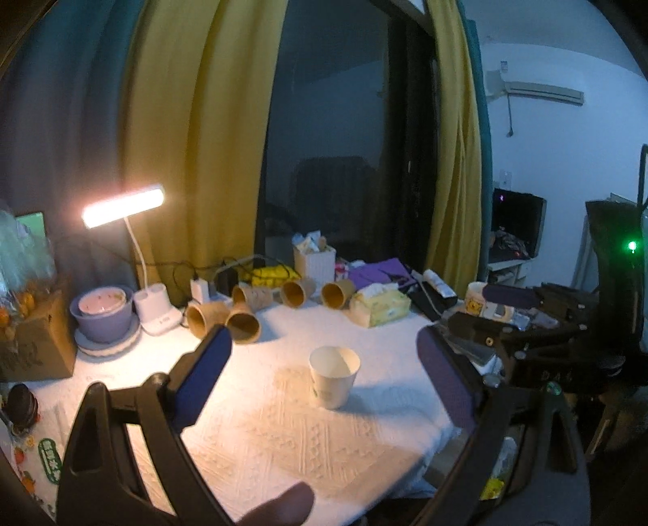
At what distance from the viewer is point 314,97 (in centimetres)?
83.7

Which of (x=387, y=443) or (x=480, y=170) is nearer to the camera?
(x=387, y=443)

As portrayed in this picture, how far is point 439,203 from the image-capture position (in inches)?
43.05

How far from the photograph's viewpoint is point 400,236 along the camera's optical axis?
4.040 feet

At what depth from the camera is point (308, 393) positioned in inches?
13.99

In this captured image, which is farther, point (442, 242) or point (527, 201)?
point (527, 201)

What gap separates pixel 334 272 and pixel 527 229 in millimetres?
1546

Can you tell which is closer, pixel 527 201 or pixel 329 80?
pixel 329 80

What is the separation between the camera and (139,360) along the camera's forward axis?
1.157 ft

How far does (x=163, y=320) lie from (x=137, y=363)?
0.484 ft

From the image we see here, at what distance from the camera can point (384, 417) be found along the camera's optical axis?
30.8cm

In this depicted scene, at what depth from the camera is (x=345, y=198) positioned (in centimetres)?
107.2

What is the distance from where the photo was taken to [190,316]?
1.565 ft

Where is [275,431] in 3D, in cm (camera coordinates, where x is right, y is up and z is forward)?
(-6.5, -23.4, 27.9)

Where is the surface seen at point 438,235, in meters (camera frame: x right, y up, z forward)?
(0.578, 0.129, 1.138)

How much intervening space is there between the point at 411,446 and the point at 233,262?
1.814 ft

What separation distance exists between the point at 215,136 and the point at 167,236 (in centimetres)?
25.6

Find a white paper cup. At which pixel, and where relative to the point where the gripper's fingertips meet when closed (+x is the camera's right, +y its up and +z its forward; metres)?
[333,381], offset (0.015, -0.122, 0.165)
